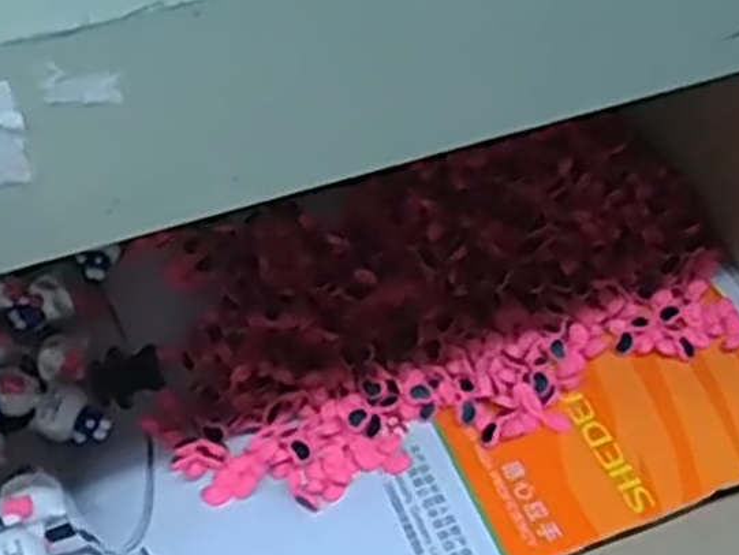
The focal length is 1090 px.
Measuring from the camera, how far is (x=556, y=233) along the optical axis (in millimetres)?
560

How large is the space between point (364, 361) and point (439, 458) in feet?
0.19

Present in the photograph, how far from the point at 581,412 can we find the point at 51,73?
32.1 cm

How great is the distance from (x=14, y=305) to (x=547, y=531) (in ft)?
0.89

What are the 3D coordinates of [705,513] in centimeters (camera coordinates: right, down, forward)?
(14.3, 10.1, 46.2)

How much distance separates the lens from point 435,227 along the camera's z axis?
56.2cm

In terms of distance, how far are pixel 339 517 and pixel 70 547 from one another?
0.369 ft

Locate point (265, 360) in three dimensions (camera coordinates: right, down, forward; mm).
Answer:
(-48, 39, 508)

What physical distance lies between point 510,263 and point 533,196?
47mm

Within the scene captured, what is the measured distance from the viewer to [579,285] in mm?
533

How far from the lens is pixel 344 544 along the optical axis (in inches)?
17.70

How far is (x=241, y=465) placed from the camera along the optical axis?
1.560 ft

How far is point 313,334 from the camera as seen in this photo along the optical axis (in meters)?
0.51

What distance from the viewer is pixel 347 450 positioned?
47.8 cm

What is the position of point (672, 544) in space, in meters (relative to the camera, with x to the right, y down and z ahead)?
(0.127, 0.112, 0.454)

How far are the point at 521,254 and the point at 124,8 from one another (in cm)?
34.7

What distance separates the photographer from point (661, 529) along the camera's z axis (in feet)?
1.49

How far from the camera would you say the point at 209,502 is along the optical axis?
466 mm
